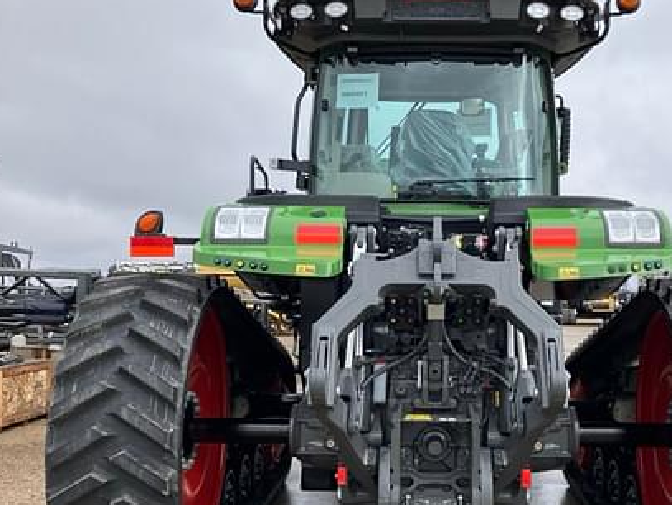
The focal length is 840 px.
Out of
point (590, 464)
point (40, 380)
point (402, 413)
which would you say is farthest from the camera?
point (40, 380)

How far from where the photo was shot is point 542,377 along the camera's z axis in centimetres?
301

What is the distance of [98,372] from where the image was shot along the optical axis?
3386 mm

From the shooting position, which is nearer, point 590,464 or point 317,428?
point 317,428

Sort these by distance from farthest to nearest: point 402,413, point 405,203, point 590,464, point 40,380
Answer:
1. point 40,380
2. point 590,464
3. point 405,203
4. point 402,413

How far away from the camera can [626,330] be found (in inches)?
178

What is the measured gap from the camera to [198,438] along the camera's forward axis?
3.79 metres

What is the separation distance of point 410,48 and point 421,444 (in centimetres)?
230

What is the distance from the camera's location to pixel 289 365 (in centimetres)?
596

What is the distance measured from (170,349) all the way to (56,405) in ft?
1.57

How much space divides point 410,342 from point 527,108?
162 centimetres

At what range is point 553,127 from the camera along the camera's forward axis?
4620 millimetres

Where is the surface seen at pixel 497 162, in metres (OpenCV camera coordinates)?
(0.88, -0.49, 4.50)

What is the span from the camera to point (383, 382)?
134 inches

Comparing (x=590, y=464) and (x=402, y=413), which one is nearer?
(x=402, y=413)

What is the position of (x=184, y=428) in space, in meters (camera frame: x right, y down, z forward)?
(-0.66, 0.76, 3.68)

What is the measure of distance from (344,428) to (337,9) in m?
2.31

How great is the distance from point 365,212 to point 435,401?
107 cm

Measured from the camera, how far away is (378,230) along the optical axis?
4138 mm

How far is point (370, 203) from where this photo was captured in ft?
13.2

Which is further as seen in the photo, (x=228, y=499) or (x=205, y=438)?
(x=228, y=499)

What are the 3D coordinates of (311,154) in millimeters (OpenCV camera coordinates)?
(-134, -547, 4736)

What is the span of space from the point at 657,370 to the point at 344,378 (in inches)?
84.9
